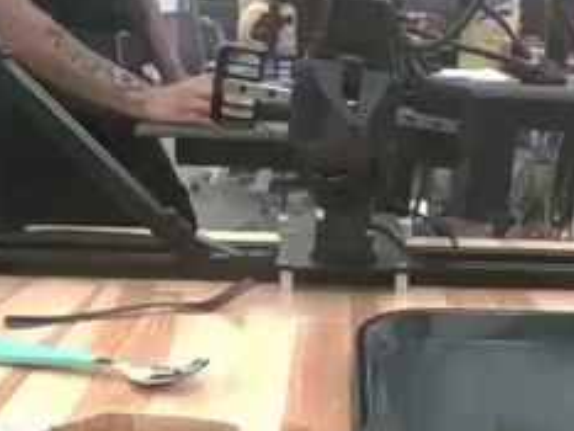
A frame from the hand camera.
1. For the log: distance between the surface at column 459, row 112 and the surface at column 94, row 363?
It comes to 31.5 cm.
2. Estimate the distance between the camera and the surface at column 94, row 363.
57.0 cm.
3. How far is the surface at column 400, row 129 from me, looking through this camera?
That's 59.6 cm.
